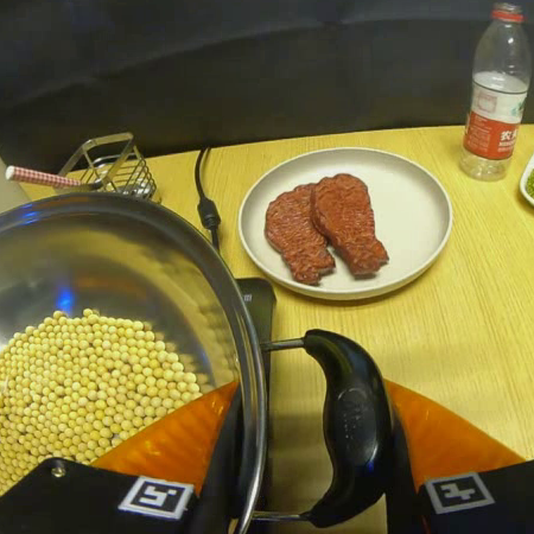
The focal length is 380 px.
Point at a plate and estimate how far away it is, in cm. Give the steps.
Position in the image: (411, 204)
Opposite edges: (239, 223), (451, 223)
Apparent size = 451 − 239 = 212 px
Actual size ≈ 20.9 cm
Depth = focal length × actual size ÷ apparent size = 380 × 20.9 ÷ 212 = 37.5 cm
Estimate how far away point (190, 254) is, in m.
0.161
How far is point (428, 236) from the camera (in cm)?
35.1
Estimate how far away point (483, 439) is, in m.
0.081
